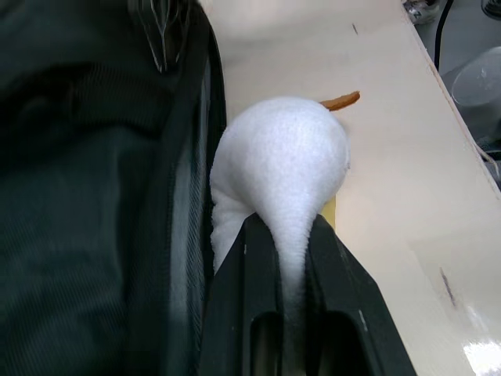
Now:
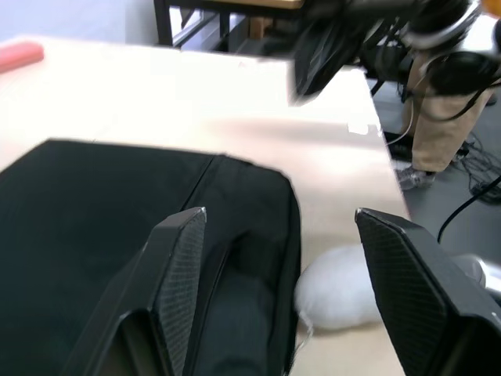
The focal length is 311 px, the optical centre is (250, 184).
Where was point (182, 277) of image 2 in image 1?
on the gripper
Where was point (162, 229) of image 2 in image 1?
on the gripper
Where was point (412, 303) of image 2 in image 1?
on the gripper
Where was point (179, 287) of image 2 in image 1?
on the gripper
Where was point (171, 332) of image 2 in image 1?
on the gripper
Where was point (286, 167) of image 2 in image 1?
out of view
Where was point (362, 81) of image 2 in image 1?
out of view
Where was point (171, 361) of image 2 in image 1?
on the gripper
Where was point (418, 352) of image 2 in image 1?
on the gripper
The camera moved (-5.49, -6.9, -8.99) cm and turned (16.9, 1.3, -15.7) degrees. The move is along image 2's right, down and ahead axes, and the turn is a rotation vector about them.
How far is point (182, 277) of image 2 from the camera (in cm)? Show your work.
Same point in image 1: it moves with the camera, so can't triangulate
Estimated depth ≈ 7.2 cm
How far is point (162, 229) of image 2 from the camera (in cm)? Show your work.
Same point in image 1: it moves with the camera, so can't triangulate
Estimated depth ≈ 7.7 cm
